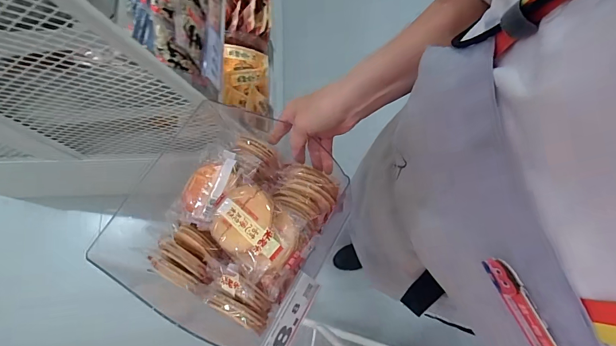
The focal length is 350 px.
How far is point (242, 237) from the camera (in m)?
0.401
